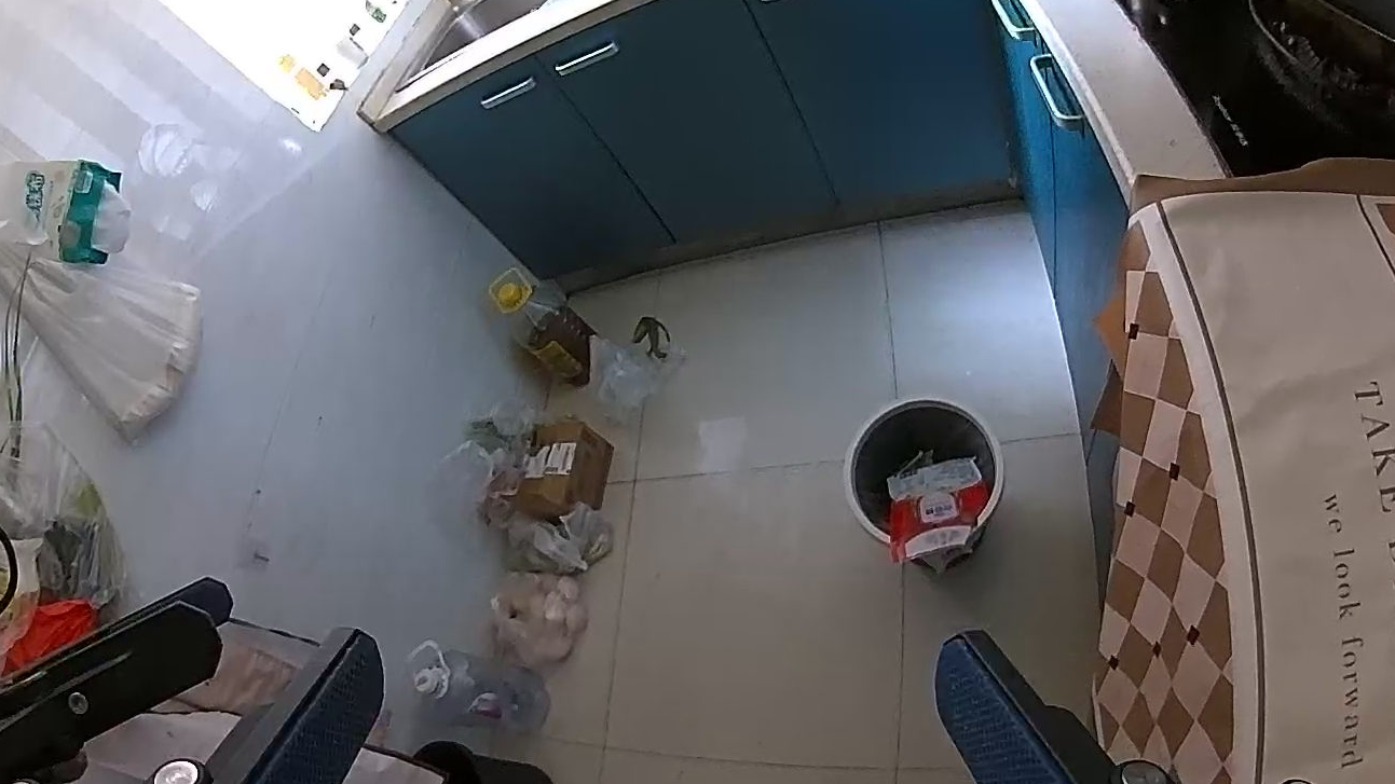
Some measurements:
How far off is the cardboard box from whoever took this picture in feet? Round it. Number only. 5
